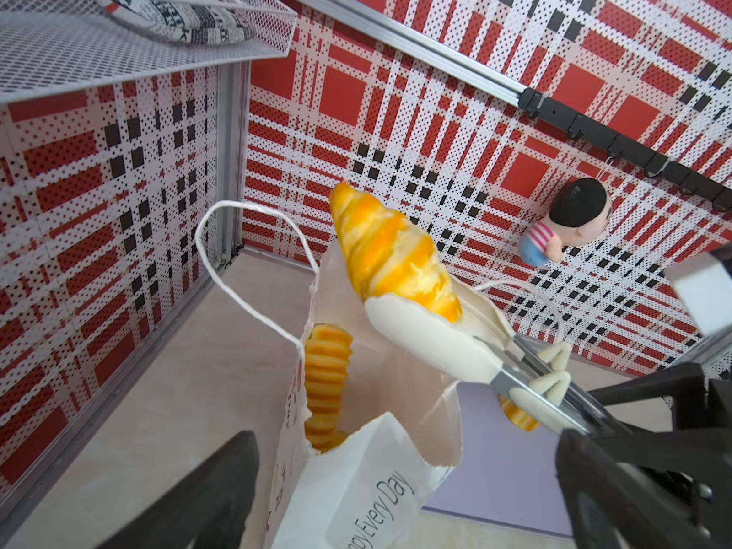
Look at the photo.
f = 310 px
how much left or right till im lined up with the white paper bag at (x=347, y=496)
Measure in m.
Close to 0.040 m left.

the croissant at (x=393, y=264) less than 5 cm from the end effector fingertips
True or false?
false

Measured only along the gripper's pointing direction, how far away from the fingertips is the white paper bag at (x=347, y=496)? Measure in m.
Around 0.061 m forward.

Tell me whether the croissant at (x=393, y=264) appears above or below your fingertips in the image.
The croissant at (x=393, y=264) appears above the fingertips in the image.

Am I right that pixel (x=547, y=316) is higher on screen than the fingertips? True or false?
True.

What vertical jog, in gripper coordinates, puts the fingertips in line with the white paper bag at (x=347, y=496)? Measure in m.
Move 0.137 m down.

